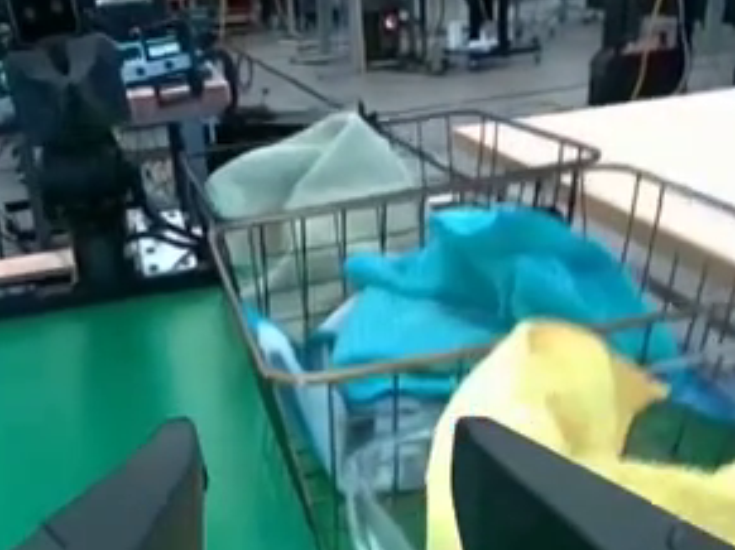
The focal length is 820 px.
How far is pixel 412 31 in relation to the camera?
5.159 m

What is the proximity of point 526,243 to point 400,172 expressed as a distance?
205mm

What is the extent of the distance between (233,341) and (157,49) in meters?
0.231

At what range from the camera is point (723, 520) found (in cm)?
30.4

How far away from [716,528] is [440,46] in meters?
4.995

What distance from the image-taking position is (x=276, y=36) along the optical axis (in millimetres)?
5201

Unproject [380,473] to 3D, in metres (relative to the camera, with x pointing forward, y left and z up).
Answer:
(0.456, -0.006, -0.111)

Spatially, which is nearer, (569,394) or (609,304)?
(569,394)

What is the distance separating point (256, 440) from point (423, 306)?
13.8cm

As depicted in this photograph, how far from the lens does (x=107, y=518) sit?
7.1 cm

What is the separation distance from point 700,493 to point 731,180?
25.96 inches

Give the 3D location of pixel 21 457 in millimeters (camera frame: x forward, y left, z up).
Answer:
(505, 228, -120)

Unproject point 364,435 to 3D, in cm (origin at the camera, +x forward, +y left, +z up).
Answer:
(46.2, 0.3, -9.1)

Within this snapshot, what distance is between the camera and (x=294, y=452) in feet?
1.603

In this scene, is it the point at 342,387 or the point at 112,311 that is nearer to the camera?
the point at 342,387

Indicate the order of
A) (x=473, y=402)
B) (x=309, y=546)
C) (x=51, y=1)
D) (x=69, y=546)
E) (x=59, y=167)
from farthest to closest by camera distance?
(x=59, y=167) → (x=51, y=1) → (x=309, y=546) → (x=473, y=402) → (x=69, y=546)

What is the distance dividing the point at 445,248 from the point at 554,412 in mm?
210

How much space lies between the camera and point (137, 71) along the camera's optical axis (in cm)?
55.0

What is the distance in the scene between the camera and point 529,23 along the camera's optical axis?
5.293m

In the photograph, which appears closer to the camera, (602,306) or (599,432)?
(599,432)

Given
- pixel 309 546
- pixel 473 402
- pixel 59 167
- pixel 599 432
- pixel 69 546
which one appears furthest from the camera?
pixel 59 167

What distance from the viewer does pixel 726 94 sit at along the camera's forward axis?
1.276 meters

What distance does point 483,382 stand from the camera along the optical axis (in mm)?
274
